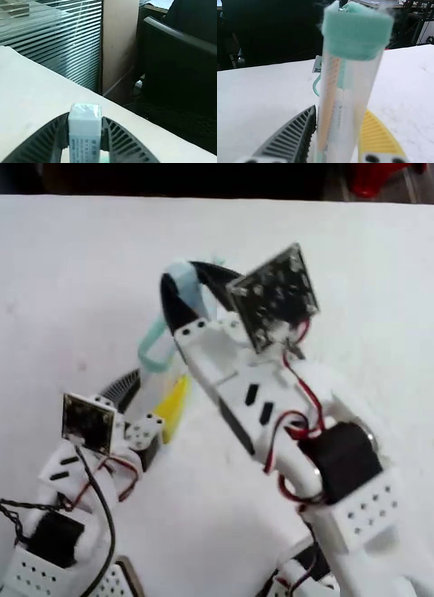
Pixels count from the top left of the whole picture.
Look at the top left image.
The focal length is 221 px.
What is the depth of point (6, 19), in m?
0.776
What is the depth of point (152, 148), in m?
0.462
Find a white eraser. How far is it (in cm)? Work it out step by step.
Location: (84, 156)
Endpoints: (69, 153), (100, 153)
Size in pixels = 100 - 69 = 31 px
Real size ≈ 1.7 cm
Depth = focal length × real size / size in pixels = 221 × 1.7 / 31 = 12.1 cm
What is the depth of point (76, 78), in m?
1.248
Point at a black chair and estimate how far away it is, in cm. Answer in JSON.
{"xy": [186, 65], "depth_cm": 61.0}
